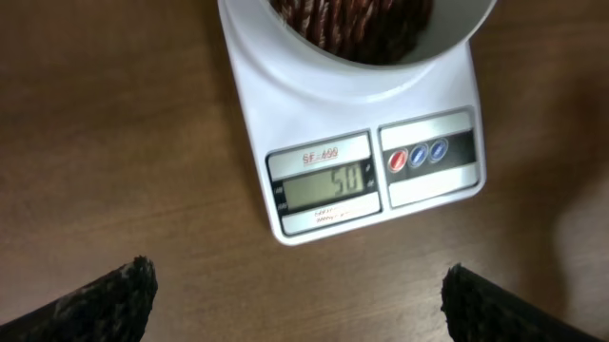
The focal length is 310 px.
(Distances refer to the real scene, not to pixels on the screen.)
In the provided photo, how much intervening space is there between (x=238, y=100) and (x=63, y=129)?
112 millimetres

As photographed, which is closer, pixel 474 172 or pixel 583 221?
pixel 474 172

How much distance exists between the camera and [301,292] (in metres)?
0.218

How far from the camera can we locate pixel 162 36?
0.662 ft

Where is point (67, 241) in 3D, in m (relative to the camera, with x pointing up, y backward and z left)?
(-0.045, -0.197, 0.153)

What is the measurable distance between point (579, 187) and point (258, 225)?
257 mm

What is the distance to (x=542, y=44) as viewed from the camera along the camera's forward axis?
239 mm

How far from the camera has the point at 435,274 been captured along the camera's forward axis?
23.1 cm

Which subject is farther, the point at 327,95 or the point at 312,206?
the point at 312,206

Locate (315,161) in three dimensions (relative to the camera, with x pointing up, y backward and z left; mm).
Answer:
(7, -196, -6)

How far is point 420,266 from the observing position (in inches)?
9.02

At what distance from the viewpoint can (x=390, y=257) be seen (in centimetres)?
22.6

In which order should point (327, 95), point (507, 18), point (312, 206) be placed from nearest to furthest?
point (327, 95)
point (312, 206)
point (507, 18)

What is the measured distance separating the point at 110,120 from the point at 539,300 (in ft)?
1.126

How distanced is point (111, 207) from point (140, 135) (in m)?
0.051

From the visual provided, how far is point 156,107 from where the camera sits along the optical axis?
20.2 centimetres

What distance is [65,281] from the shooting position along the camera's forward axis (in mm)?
197

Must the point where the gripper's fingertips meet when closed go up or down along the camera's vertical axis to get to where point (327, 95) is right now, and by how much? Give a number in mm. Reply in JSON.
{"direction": "up", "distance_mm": 77}

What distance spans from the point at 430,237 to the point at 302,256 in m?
0.097

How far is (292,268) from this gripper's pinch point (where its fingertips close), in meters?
0.126

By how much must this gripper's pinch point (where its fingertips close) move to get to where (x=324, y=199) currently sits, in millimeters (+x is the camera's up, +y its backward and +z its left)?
(16, -105, -14)

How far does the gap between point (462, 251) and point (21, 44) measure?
331 mm

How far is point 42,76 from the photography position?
19.3 centimetres

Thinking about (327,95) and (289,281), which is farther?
(289,281)

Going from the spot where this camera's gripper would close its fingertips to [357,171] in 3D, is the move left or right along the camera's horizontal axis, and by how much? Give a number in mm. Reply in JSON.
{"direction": "right", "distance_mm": 35}

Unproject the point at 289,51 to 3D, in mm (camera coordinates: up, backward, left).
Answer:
(61, -157, 8)

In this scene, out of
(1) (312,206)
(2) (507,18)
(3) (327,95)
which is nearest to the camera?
(3) (327,95)
